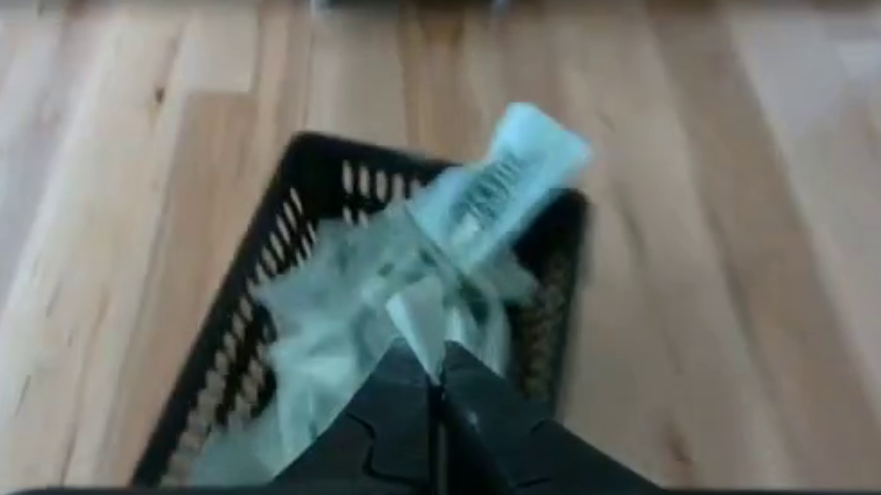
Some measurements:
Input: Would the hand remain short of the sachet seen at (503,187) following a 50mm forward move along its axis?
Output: Yes
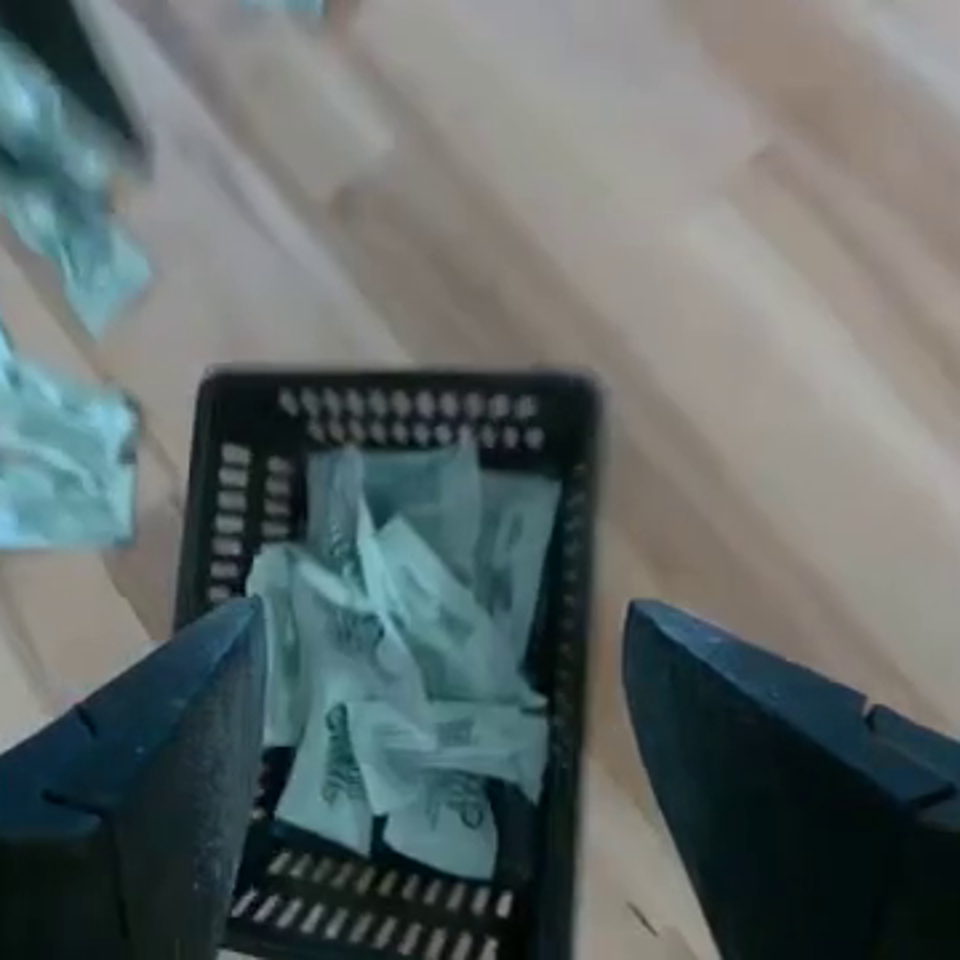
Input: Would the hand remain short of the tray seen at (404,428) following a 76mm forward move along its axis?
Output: Yes
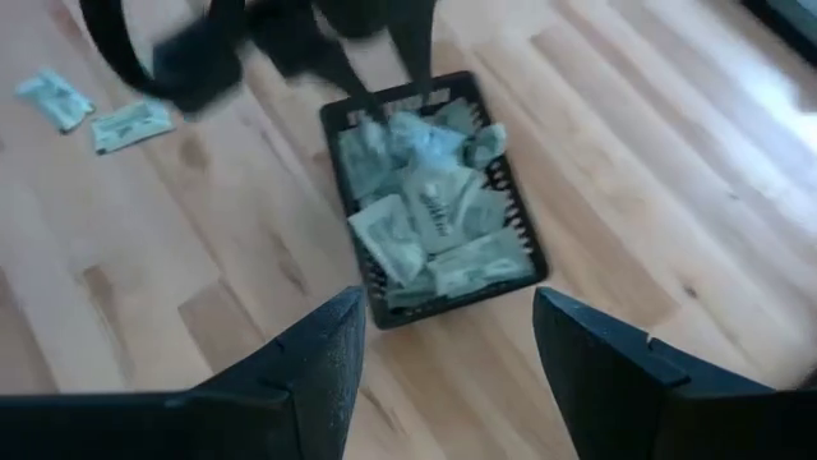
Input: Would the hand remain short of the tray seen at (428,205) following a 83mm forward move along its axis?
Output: Yes
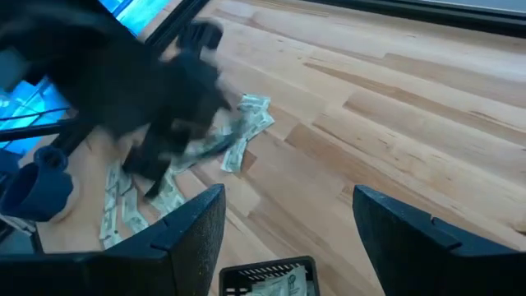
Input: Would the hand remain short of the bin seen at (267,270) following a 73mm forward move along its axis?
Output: Yes
